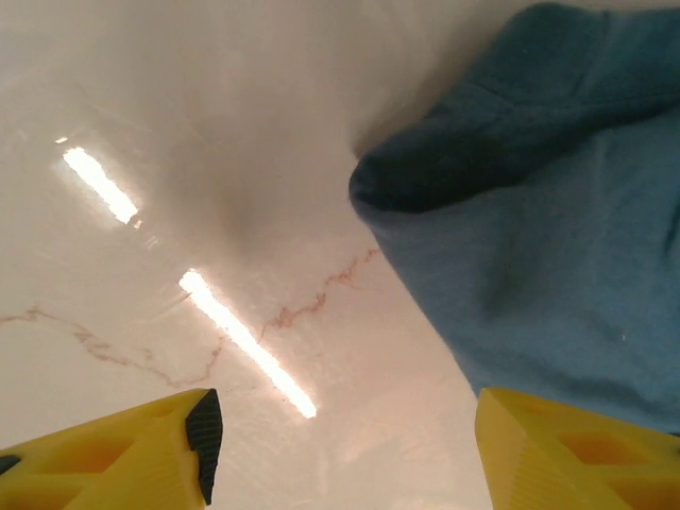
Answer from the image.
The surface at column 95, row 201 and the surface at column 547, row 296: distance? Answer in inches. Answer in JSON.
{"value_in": 5.0}
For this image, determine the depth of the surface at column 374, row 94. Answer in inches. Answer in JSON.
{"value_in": 4.0}
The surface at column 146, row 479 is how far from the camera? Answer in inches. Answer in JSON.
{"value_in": 2.4}
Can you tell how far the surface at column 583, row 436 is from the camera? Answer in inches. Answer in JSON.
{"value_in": 2.8}
